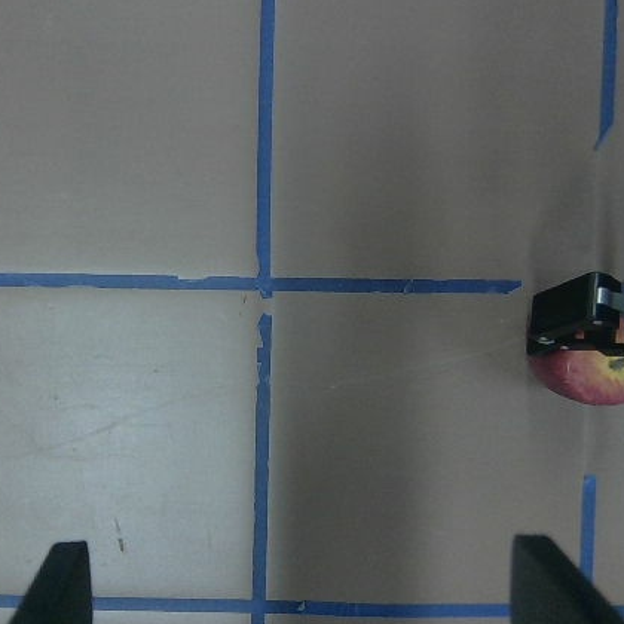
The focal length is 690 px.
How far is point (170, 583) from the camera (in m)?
0.51
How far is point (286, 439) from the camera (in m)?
0.50
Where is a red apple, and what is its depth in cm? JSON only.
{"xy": [584, 376], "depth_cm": 43.7}
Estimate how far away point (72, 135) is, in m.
0.50
